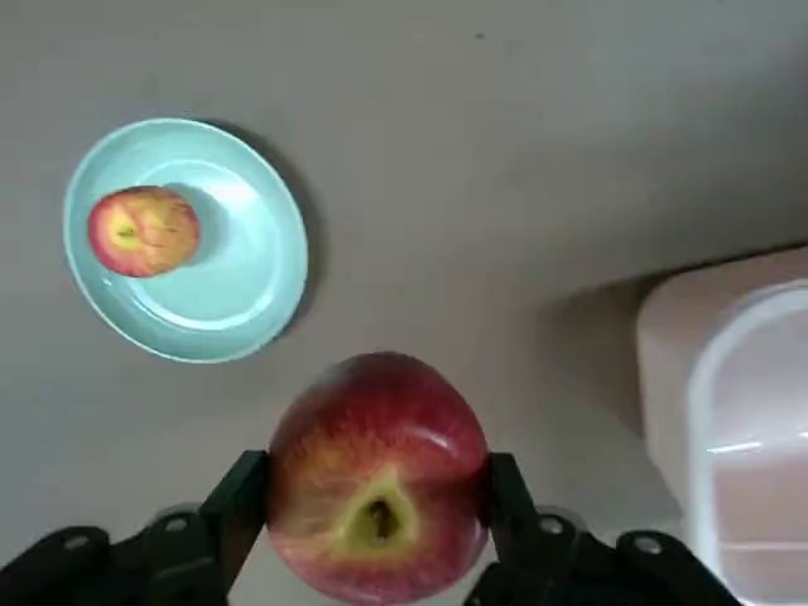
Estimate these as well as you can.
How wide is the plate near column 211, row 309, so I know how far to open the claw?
around 0.198m
